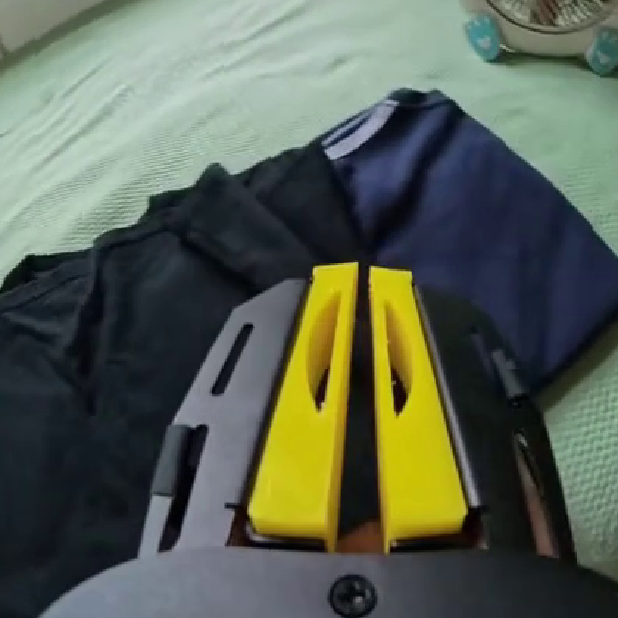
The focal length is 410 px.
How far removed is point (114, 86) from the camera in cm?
65.4

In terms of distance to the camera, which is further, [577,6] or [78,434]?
[577,6]

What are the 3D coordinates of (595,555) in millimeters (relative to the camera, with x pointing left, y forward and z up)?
(-187, 207, -173)

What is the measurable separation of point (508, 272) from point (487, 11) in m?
0.404

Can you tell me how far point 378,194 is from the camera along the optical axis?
327 mm

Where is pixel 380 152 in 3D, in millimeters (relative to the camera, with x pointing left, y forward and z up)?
(-63, 357, 144)

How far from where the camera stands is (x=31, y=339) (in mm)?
365

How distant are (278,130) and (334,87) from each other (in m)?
0.105

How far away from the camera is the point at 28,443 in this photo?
315mm

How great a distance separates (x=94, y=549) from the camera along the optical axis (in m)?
0.264

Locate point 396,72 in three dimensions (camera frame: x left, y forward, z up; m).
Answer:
(-0.108, 0.479, 0.311)

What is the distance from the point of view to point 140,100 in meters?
0.592

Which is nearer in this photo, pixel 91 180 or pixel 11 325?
pixel 11 325

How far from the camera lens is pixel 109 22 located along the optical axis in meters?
0.905

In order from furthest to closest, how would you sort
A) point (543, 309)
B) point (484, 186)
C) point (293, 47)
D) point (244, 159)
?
point (293, 47)
point (244, 159)
point (484, 186)
point (543, 309)

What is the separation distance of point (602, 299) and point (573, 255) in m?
0.045

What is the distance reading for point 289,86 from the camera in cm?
50.4

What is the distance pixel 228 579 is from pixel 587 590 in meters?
0.050

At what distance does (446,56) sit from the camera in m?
0.486

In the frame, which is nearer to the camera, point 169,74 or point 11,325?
point 11,325

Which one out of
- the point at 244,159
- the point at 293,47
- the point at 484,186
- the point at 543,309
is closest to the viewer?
the point at 543,309

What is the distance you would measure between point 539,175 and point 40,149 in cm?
73.7

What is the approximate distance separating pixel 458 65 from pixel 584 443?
0.486 meters
